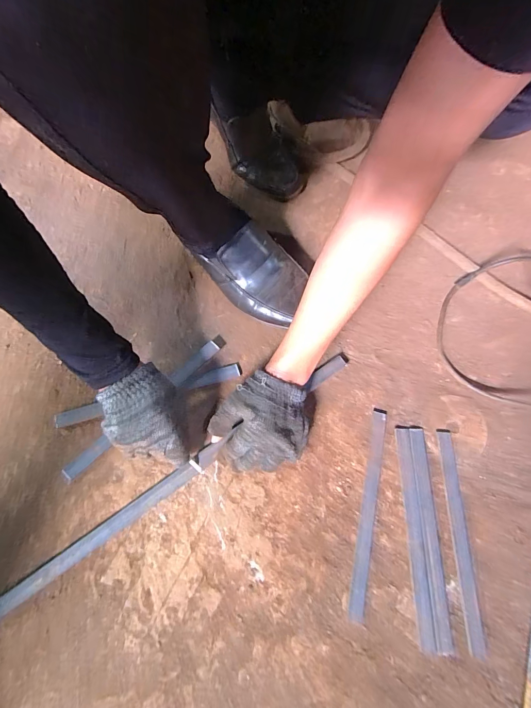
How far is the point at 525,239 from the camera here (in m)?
0.550

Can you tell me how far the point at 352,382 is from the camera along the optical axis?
46.7cm

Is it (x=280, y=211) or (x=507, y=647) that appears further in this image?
(x=280, y=211)

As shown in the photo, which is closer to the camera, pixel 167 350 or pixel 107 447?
pixel 107 447

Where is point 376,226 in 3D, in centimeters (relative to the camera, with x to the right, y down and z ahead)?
(10.0, -11.4, 29.1)

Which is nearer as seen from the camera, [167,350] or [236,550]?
[236,550]

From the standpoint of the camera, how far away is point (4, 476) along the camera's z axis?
410 millimetres

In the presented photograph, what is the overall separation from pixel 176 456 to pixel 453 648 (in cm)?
38.8

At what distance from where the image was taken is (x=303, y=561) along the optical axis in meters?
0.396

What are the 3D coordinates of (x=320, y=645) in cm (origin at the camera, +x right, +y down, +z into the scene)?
(6.3, 33.2, 37.0)

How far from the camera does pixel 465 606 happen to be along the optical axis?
385 millimetres

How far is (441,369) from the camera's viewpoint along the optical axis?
47.6 cm

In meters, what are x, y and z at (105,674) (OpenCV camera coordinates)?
(-0.173, 0.347, 0.351)

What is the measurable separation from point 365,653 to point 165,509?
28.3cm

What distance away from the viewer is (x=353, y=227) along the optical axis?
0.302 meters

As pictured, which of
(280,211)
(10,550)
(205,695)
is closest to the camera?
(205,695)

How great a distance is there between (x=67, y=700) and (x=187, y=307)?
469 millimetres

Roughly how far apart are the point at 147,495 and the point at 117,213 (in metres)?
0.449

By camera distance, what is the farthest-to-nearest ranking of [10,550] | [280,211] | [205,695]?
1. [280,211]
2. [10,550]
3. [205,695]

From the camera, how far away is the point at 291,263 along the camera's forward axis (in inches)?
17.82

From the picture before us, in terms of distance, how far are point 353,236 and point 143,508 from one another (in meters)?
0.393

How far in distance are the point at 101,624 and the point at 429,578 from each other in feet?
1.262

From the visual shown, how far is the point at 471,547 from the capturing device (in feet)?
1.344
